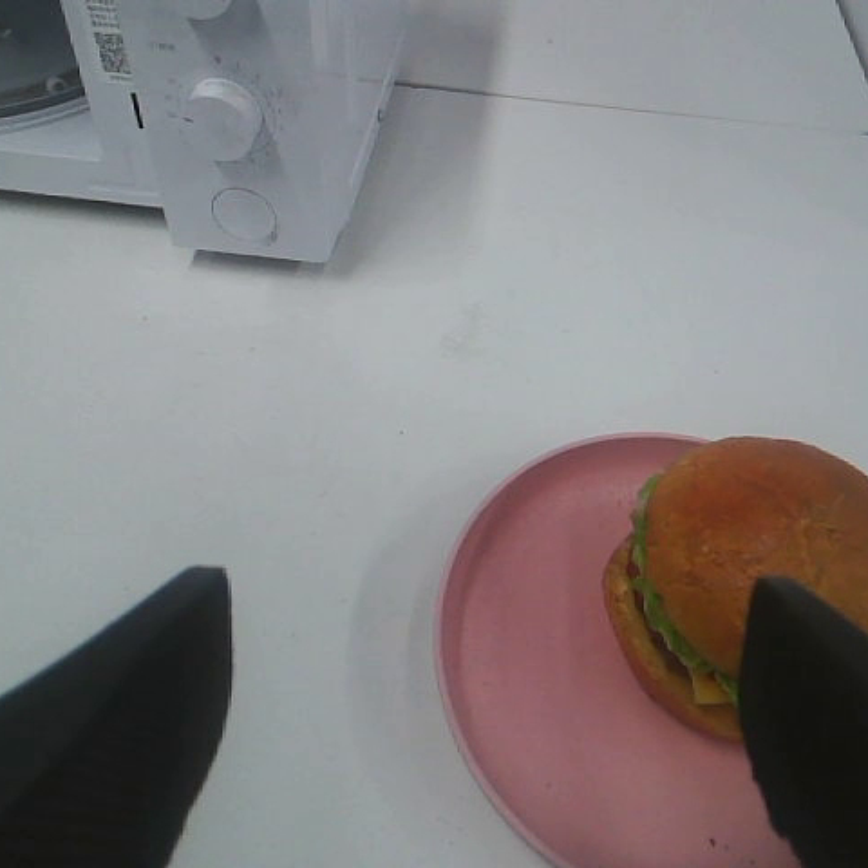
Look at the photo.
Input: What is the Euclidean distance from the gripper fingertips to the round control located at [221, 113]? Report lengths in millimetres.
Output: I'd put it at 389 millimetres.
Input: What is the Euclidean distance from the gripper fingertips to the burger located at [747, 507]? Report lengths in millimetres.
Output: I'd put it at 221 millimetres.
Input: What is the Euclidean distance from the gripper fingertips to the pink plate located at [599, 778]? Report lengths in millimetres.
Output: I'd put it at 253 millimetres.
